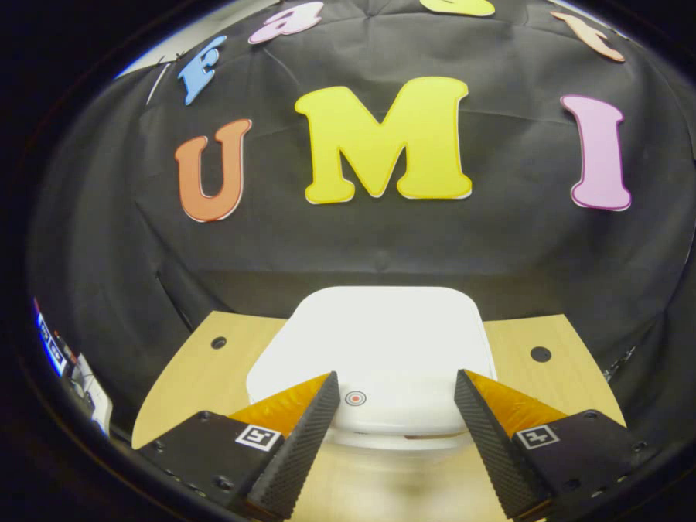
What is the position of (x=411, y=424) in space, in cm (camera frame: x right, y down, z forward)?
(3.5, 12.0, 12.3)

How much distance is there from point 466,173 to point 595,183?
11.16 inches

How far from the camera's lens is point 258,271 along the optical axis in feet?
2.042

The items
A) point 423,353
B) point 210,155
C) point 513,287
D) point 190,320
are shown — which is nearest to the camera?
point 423,353

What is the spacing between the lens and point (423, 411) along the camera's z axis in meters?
0.129

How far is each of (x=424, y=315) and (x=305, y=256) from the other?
1.278ft

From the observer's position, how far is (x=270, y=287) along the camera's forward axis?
2.096ft

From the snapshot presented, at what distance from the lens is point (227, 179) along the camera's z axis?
1.800 feet

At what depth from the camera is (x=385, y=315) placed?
23.7 cm

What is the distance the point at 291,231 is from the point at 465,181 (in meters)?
0.388

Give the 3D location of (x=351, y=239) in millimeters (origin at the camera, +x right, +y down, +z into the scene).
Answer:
(7, -52, 522)

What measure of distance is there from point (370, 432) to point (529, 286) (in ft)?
1.701

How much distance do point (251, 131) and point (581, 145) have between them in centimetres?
71.9

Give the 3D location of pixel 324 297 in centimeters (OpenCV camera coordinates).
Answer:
(-2.8, 4.8, 28.7)

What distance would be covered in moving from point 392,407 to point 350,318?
117 mm

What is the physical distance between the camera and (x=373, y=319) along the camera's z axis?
23.4 cm

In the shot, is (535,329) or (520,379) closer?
(520,379)

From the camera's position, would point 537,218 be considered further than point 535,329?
No

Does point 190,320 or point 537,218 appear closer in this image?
point 537,218

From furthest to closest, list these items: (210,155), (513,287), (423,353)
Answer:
(210,155)
(513,287)
(423,353)

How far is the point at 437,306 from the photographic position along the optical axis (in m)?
0.237

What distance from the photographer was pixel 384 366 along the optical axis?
0.175m

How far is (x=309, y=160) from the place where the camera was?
47.6 centimetres
